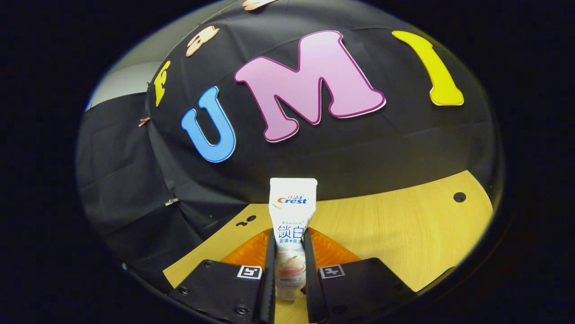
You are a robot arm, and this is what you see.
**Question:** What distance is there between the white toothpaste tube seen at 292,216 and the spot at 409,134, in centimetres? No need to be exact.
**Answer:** 40 cm

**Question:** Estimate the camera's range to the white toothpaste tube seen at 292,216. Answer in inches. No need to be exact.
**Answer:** 5 in

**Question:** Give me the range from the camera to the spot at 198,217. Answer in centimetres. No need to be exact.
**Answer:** 81 cm

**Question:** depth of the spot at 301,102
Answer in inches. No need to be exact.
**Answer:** 14 in

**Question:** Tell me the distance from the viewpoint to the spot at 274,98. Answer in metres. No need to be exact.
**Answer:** 0.36 m

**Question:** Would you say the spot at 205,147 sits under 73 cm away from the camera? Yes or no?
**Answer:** yes

